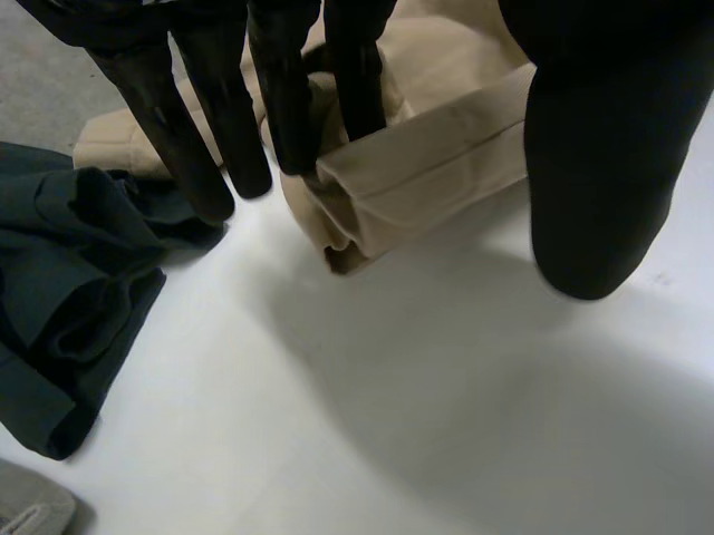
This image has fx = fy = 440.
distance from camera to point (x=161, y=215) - 24.2 centimetres
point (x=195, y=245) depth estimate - 25.2 centimetres
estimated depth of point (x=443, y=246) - 20.5 centimetres
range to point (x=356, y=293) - 20.6 centimetres
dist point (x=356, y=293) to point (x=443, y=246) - 4.6 centimetres
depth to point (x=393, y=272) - 20.5 centimetres
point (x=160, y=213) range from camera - 24.4 centimetres
